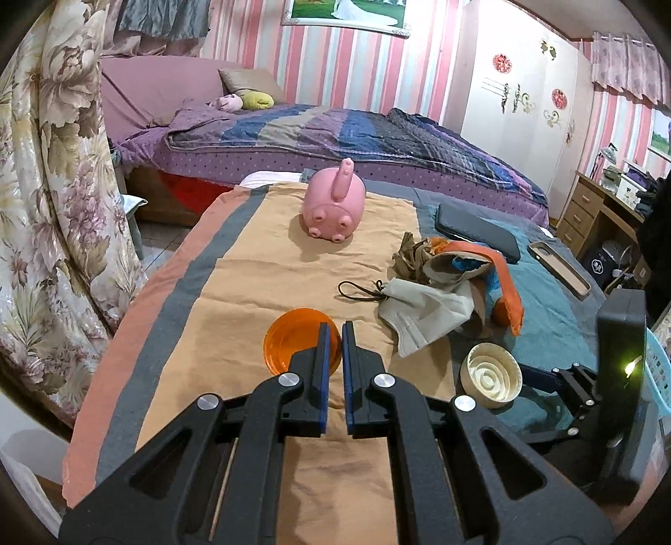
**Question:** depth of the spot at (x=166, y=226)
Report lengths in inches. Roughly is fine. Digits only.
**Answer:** 43

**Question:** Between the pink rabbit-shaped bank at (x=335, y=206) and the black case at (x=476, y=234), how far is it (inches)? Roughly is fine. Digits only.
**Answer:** 9

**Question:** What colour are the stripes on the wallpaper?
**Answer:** The wallpaper has pink and white stripes.

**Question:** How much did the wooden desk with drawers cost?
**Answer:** The photo can't tell you what the desk cost.

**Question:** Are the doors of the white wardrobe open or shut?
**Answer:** The wardrobe doors are shut.

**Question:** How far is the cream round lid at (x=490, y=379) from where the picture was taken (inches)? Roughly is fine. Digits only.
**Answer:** 7

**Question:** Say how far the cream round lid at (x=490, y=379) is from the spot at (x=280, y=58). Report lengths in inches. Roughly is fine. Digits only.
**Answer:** 119

